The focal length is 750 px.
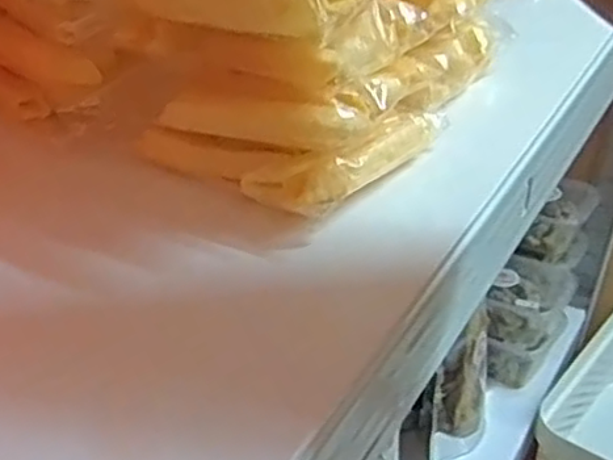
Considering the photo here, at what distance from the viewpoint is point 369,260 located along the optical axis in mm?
268

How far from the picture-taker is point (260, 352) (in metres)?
0.24

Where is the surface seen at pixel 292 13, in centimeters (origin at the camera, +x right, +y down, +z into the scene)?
(-0.6, -7.2, 26.7)

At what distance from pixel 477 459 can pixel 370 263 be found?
49.4 centimetres

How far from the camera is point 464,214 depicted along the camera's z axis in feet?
0.96

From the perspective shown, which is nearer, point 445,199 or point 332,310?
point 332,310

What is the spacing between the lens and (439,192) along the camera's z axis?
30.6 centimetres

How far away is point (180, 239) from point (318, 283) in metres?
0.06

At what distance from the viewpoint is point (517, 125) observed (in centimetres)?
36.3

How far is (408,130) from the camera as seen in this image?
1.025ft

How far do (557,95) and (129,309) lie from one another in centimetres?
23.5

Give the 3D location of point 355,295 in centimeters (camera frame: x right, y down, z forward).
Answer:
(1.6, 2.3, 25.6)

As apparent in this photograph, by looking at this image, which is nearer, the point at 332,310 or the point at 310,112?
the point at 332,310

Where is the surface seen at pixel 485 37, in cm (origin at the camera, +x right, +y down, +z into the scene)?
(8.2, -8.9, 38.2)

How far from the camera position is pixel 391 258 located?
0.884 ft

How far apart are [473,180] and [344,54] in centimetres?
7.4

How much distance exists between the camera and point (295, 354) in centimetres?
24.5

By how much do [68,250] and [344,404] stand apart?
12.8 cm

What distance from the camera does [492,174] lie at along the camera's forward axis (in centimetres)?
32.0

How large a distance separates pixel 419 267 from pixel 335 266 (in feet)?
0.09
